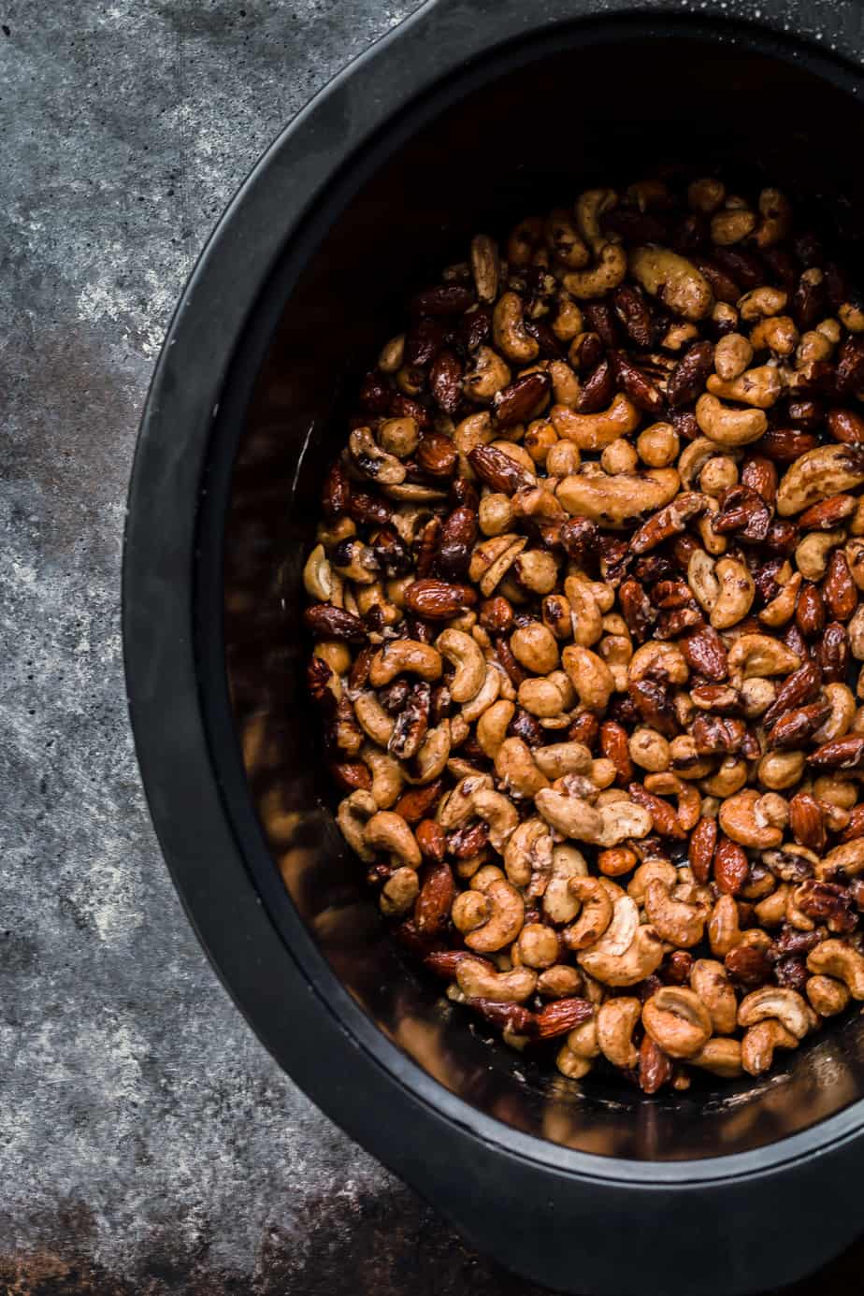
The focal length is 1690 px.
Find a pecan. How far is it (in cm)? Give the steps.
Position in the image: (669, 521)
Edges: (631, 550), (706, 496)
Span in the image = √((706 − 631)² + (550 − 496)²) = 92 px
True span ≈ 3.0 cm
Distance = focal length × true span / span in the image = 1690 × 3.0 / 92 = 55.1 cm
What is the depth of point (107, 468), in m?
0.606
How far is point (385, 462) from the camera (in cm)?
55.3
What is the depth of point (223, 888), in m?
0.478
